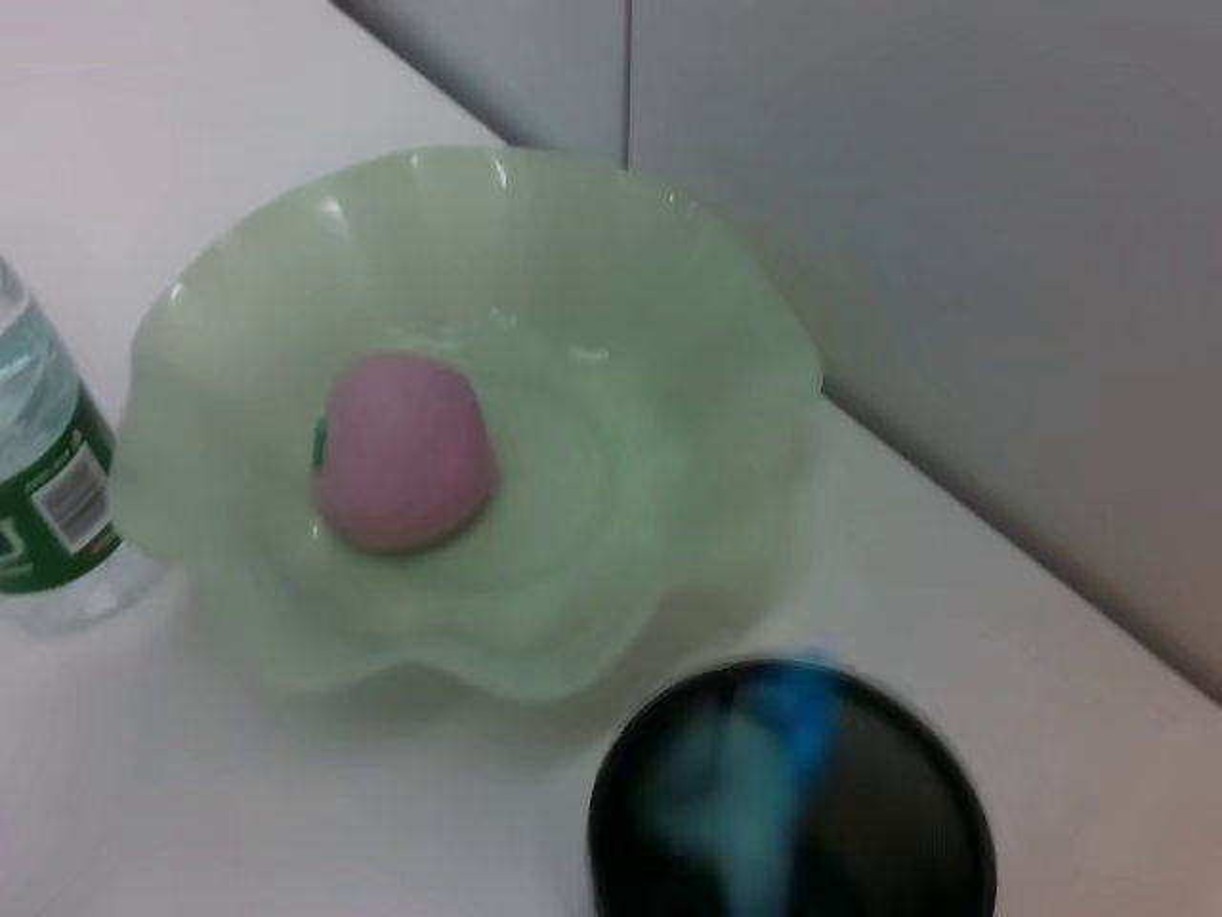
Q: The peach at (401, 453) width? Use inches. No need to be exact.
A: It's about 2 inches across.
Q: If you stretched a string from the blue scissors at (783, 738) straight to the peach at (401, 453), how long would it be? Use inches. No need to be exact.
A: Roughly 6 inches in a straight line.
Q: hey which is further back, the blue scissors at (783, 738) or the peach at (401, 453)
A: The peach, it's more distant.
